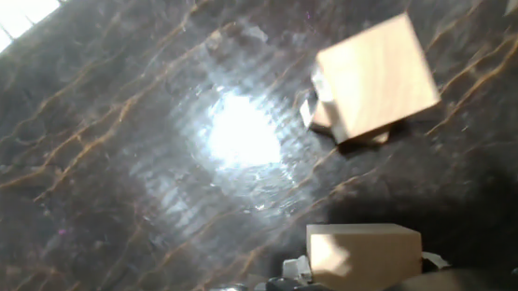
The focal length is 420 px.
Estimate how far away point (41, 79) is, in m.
0.316
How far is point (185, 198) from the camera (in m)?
0.319
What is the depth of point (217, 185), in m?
0.319
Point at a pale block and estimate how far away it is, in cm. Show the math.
Pixel: (373, 65)
Edges: (333, 94), (424, 57)
Size in pixels = sqrt((424 - 333)^2 + (94 - 57)^2) = 98 px
Actual size: about 5.0 cm
Distance from the camera = focal length * actual size / size in pixels = 420 * 5.0 / 98 = 21.4 cm
